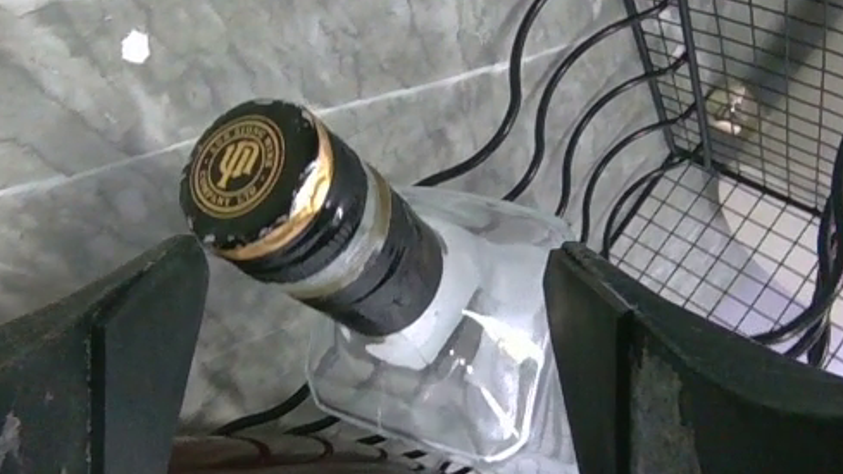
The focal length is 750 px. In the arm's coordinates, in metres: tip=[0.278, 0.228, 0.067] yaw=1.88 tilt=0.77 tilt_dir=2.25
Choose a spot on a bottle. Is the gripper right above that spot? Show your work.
Bottle: at (418, 262)
Going straight down, the gripper lands at: (374, 254)
Gap right in the picture: about 0.006 m
Gap up in the picture: about -0.002 m
Picture right, in the arm's axes = (cos(yaw), sin(yaw)) = (cos(1.88), sin(1.88)) = (-0.304, 0.953)
Picture up, in the arm's axes = (-sin(yaw), cos(yaw)) = (-0.953, -0.304)
Move = gap right * picture right + gap up * picture up = 0.006 * (-0.304, 0.953) + (-0.002) * (-0.953, -0.304) = (0.000, 0.006) m
New position = tip + move = (0.278, 0.228) + (0.000, 0.006) = (0.278, 0.234) m
Distance to move = sqrt(0.000^2 + 0.006^2) = 0.006 m
Lined up (within 0.02 m)? 0.006 < 0.02, so yes
